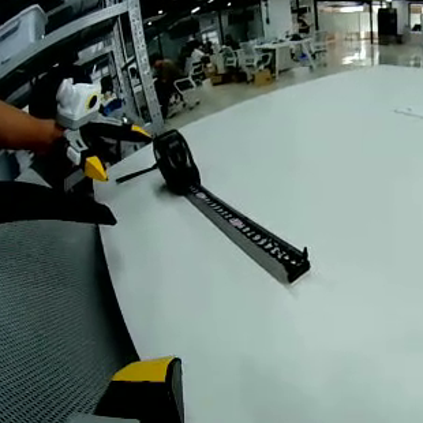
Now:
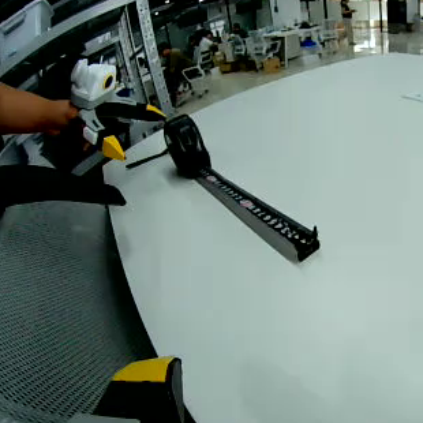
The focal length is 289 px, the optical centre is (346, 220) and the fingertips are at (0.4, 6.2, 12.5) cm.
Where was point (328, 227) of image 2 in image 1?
[318, 246]
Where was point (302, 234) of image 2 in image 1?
[292, 254]
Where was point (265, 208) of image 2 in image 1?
[255, 227]
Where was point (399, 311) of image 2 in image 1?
[391, 329]
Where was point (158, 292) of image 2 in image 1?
[149, 312]
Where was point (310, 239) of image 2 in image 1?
[300, 260]
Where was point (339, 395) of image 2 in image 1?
[333, 404]
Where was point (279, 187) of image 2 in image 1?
[271, 206]
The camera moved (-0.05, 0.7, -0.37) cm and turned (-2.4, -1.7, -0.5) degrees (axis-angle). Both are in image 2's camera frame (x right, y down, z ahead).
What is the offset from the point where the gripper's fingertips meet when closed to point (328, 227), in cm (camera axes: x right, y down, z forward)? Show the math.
Same point in image 1: (318, 246)
Lens distortion: small
Without the rotation = (318, 246) rotated by (2.4, 1.7, 0.5) degrees = (327, 234)
Parallax in y = 234 - 227 = 7 px, too small to triangulate
Depth by eye ≈ 27.3 cm
Right of the camera = (x - centre x) · depth / focal length = (328 - 346) · 27.3 / 289 = -1.7 cm
Down from the camera = (y - centre y) · depth / focal length = (227 - 220) · 27.3 / 289 = 0.7 cm
From the fingertips = (right, down, depth) - fingertips = (-1.7, 0.7, 27.3) - (0.4, 6.2, 12.5) = (-2.1, -5.5, 14.8) cm
Between the fingers? no
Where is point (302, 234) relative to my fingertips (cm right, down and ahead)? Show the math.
Same point in image 1: (292, 254)
Lens distortion: small
Without the rotation = (292, 254) rotated by (2.4, 1.7, 0.5) degrees = (301, 241)
Parallax in y = 241 - 234 = 7 px, too small to triangulate
Depth by eye ≈ 25.1 cm
Right of the camera = (x - centre x) · depth / focal length = (302 - 346) · 25.1 / 289 = -3.8 cm
Down from the camera = (y - centre y) · depth / focal length = (234 - 220) · 25.1 / 289 = 1.2 cm
From the fingertips = (right, down, depth) - fingertips = (-3.8, 1.2, 25.1) - (0.4, 6.2, 12.5) = (-4.2, -5.0, 12.6) cm
Between the fingers? no
